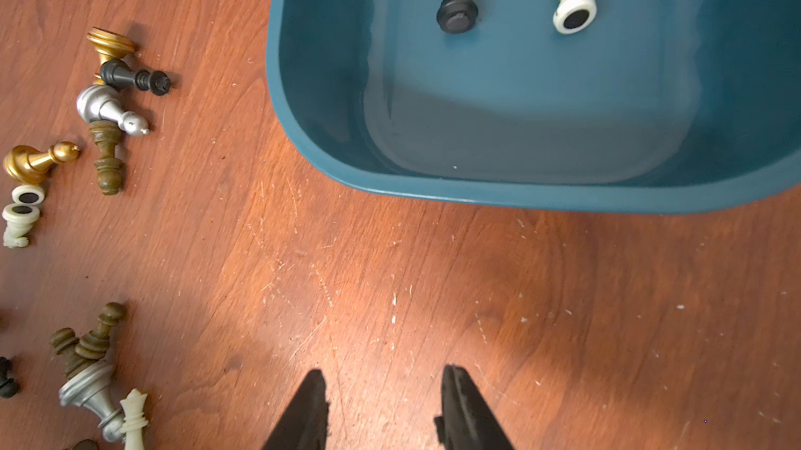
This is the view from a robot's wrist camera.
Question: how far till the fingertips are even with the white pawn at [576, 11]
Use millimeters.
Answer: 101 mm forward.

Question: From the wrist camera's point of view, how high or low is the white pawn at [576, 11] relative to the gripper's aim, in millimeters?
Answer: Estimate: 82 mm up.

Question: sideways move needed to align with the gold pawn at [28, 163], in millimeters?
Answer: Close to 237 mm left.

Question: What distance along the pointing axis separates the jaws from the gold pawn at [28, 163], in millimeters?
Answer: 150 mm or so.

Question: right of the claw: the white pawn at [576, 11]?
Answer: Yes

